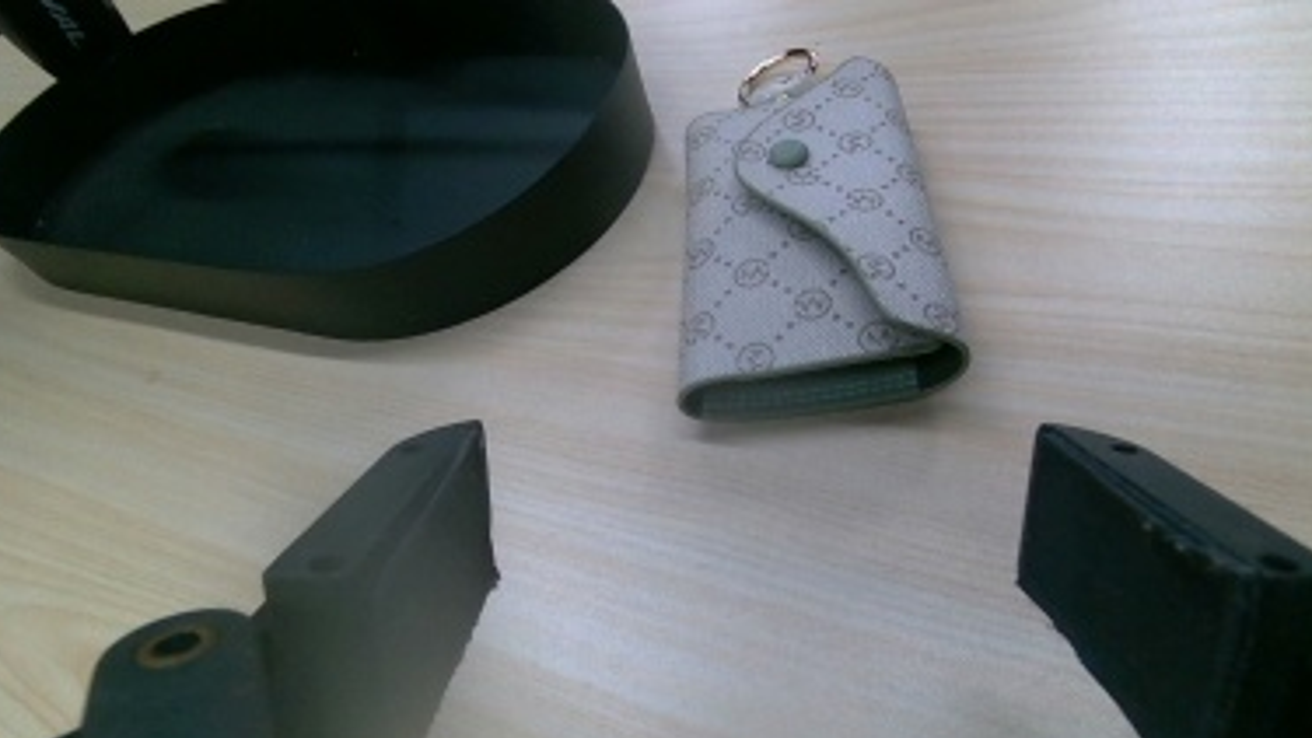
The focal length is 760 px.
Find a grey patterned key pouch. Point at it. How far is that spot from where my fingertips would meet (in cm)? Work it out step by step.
Where the fingertips would meet: at (748, 463), depth ≈ 11.2 cm
Grey patterned key pouch: at (820, 295), depth ≈ 17.4 cm
Forward = object depth − fingertip depth = 17.4 − 11.2 = 6.2 cm
Right of the fingertips ≈ 2.1 cm
Down from the fingertips ≈ -3.5 cm
Distance = √(forward² + right² + down²) = √(6.2² + 2.1² + (-3.5)²) = 7.4 cm
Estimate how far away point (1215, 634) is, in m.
0.065
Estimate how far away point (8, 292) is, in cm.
30.2
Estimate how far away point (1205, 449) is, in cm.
15.4
